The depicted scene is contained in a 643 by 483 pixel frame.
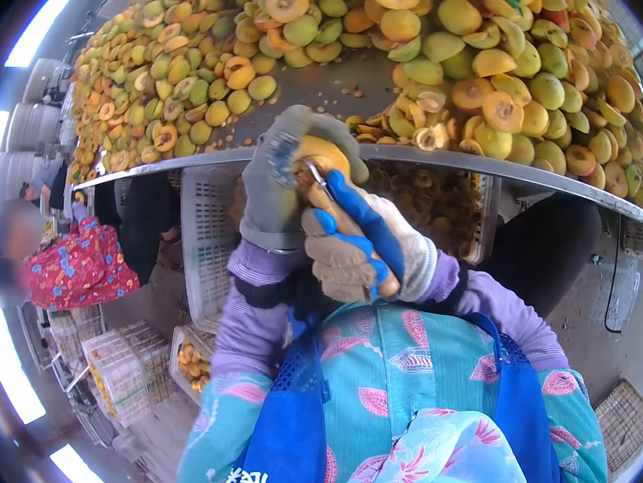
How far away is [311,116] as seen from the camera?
0.184 meters

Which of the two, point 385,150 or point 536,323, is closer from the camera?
point 536,323

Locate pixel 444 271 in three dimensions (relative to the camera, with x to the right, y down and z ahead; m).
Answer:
(0.120, 0.029, 0.219)

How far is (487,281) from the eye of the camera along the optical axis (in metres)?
0.228

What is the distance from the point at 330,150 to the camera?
200mm

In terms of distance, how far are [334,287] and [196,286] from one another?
65.5 cm

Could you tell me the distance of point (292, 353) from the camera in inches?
9.07

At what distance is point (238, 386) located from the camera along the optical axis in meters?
0.223

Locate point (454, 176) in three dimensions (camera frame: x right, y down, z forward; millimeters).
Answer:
(289, -146, 472)

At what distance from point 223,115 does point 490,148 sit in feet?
1.588

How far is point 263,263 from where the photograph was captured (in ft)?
0.793

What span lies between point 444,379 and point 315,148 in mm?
228

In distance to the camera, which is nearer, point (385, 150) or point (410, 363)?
point (410, 363)

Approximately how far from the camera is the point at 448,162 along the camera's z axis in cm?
27.7

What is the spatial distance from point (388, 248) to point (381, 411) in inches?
5.41

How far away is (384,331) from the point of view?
221 millimetres

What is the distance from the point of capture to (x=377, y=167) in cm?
51.3

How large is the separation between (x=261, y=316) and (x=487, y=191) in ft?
1.594

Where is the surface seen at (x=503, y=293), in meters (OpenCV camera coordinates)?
(0.205, 0.058, 0.219)

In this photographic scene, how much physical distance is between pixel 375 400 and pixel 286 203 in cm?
18.4
